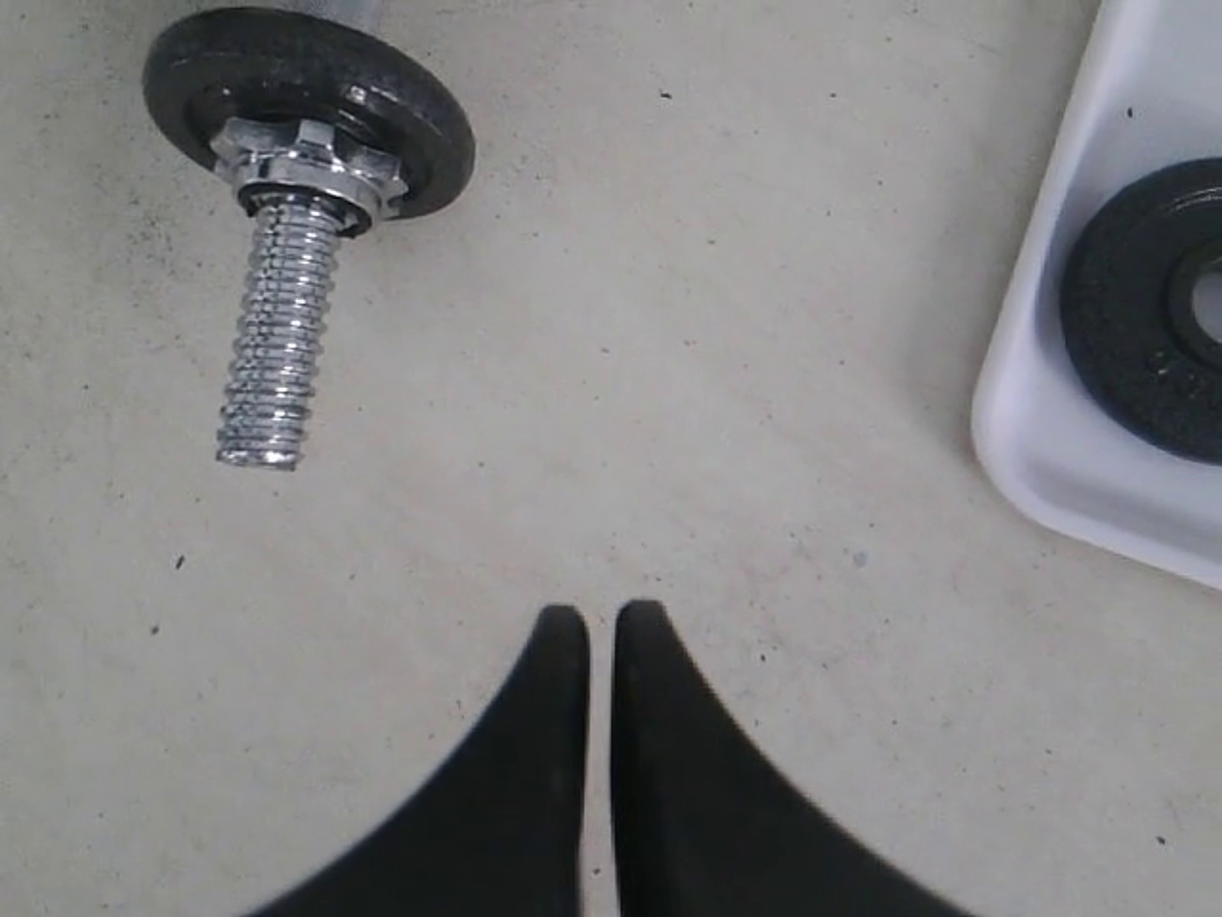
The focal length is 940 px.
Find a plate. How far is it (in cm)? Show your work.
Position in the image: (1158, 308)
Edge pixels: (1140, 180), (1140, 436)
Size in pixels = 436 − 180 = 256 px
Real size ≈ 7.8 cm
Distance from the camera = focal length × real size ÷ size in pixels = 940 × 7.8 ÷ 256 = 28.6 cm
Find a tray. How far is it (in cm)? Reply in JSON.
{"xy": [1039, 440], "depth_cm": 28.9}
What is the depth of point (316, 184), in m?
0.242
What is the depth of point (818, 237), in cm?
30.8
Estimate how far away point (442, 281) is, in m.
0.318
